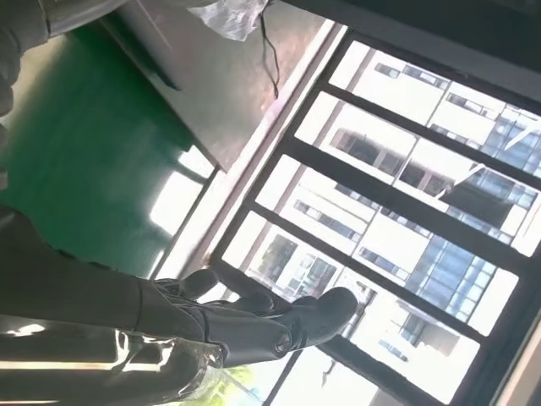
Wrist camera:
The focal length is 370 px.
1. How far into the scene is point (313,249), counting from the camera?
95.8 inches
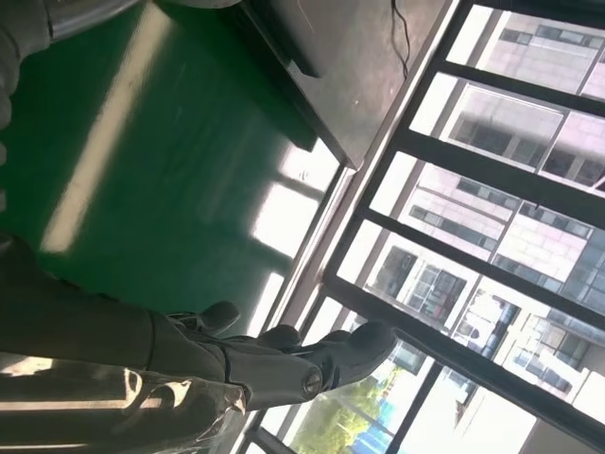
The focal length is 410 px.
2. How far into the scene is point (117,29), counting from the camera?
11.3 inches
